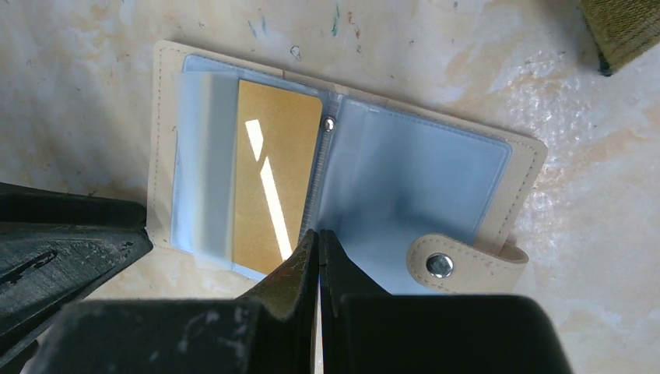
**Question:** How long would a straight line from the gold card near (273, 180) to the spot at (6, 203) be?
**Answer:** 5 inches

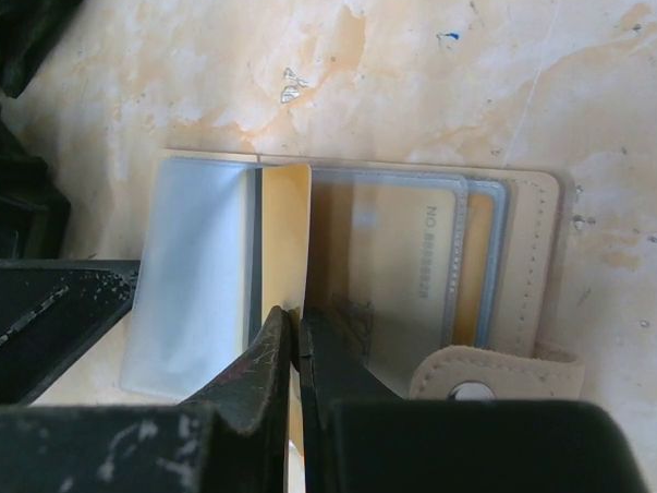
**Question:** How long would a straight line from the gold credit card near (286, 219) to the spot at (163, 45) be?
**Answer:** 4 inches

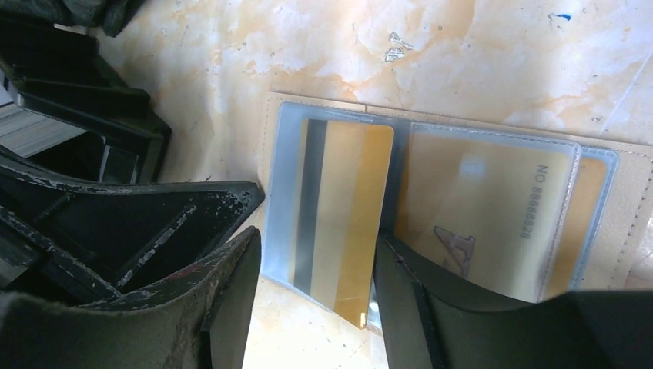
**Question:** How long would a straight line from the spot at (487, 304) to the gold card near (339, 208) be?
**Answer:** 4 inches

